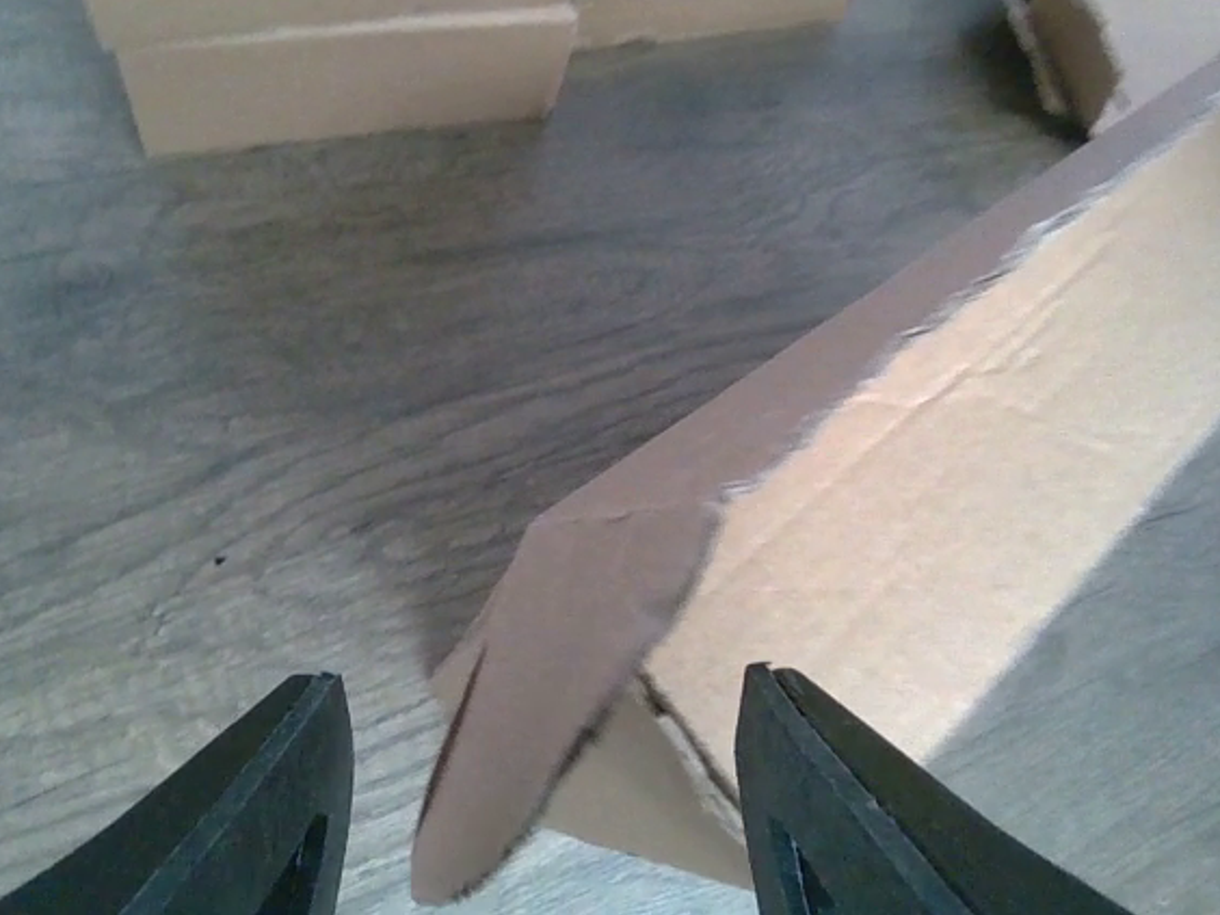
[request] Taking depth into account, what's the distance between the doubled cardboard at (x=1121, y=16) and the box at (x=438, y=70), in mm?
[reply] Best guess: 448 millimeters.
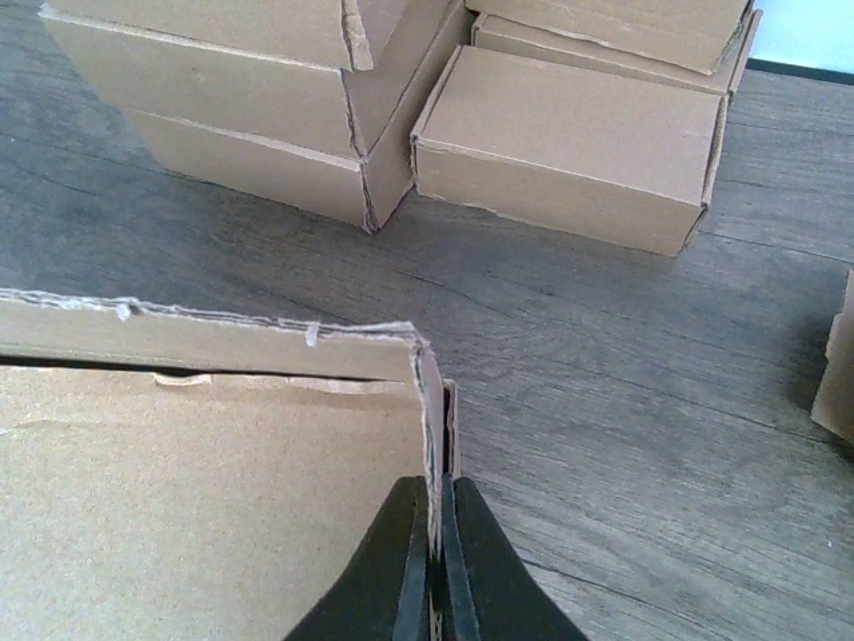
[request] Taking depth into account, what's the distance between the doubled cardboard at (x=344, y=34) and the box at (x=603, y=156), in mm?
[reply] Best guess: 167 millimeters.
